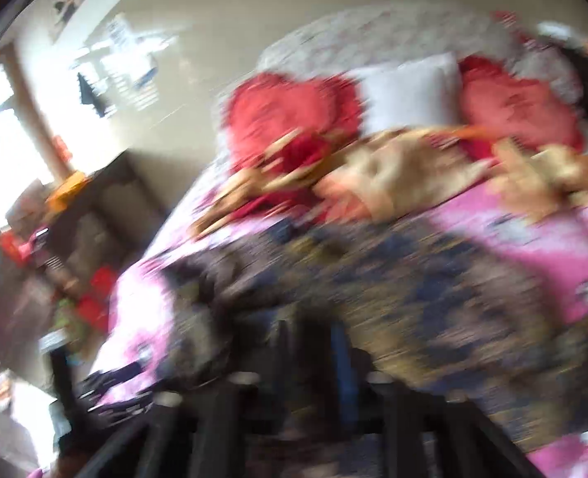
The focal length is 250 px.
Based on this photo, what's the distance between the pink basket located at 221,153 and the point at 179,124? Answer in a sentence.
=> There isn't a pink basket in this view.
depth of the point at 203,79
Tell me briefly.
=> Approximately 1001mm.
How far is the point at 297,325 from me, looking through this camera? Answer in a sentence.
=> The depth is 203mm.
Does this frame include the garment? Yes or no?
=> Yes
